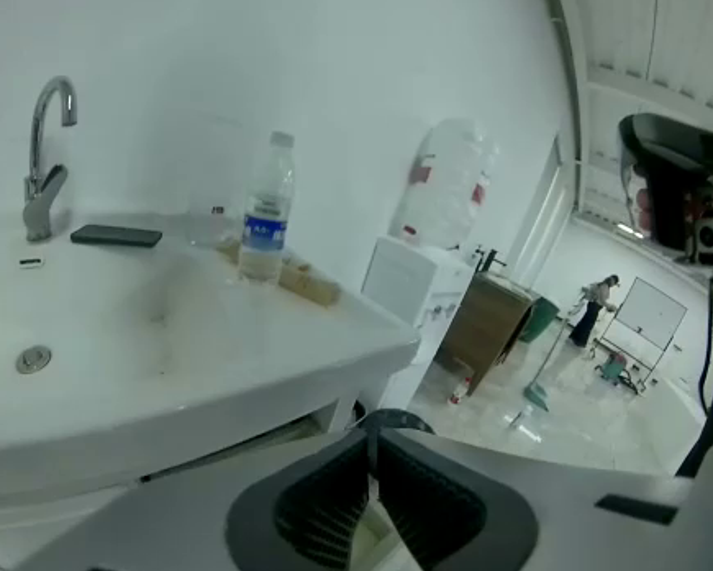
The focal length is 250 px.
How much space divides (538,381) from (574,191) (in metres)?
3.870

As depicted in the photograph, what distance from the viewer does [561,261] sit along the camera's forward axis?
4001 millimetres

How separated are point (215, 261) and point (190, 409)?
0.339 metres

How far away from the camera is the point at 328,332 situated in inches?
12.53

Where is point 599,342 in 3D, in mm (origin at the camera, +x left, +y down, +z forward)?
(-4558, 965, 3365)

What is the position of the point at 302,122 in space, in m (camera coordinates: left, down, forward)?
(0.136, -0.404, 0.559)

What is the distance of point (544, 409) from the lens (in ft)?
4.891

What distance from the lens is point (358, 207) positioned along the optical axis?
796 mm

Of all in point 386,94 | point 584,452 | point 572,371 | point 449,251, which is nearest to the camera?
point 386,94

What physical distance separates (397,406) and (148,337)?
1.055 meters

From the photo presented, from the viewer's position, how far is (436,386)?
146.4cm

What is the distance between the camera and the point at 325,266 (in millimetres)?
819

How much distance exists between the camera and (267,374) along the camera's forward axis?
192 mm

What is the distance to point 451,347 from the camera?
4.893ft

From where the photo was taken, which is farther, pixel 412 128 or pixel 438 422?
pixel 438 422

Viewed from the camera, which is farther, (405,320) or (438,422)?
(438,422)

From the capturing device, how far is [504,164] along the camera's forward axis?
4.317 ft

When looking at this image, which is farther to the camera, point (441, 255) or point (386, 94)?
point (441, 255)

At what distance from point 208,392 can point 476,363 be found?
1.550 m

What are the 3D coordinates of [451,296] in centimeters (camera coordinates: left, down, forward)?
(-34.9, 3.6, 86.9)

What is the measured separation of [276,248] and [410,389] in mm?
970

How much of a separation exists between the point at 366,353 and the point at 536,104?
2085 millimetres

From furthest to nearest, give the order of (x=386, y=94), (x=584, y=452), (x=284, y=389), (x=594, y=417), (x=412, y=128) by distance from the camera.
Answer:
(x=594, y=417), (x=584, y=452), (x=412, y=128), (x=386, y=94), (x=284, y=389)
